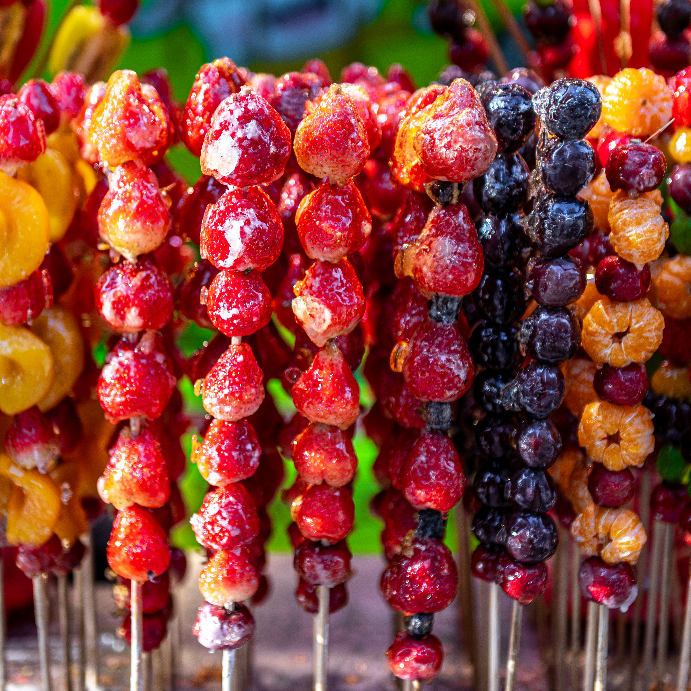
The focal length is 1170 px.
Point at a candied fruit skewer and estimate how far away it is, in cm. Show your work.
Pixel: (239, 317)
Endpoints: (228, 679), (234, 68)
Size in pixels = √((234 - 228)² + (679 - 68)²) = 611 px
Real size ≈ 23.7 cm
Depth = focal length × real size / size in pixels = 1170 × 23.7 / 611 = 45.4 cm
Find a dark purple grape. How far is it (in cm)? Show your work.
Pixel: (509, 114)
Endpoints: (499, 84), (519, 147)
Size in pixels = √((519 - 499)² + (147 - 84)²) = 66 px
Real size ≈ 2.6 cm
Depth = focal length × real size / size in pixels = 1170 × 2.6 / 66 = 46.1 cm
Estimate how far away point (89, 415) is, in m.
0.546
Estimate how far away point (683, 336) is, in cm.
49.9
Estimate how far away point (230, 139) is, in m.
0.429
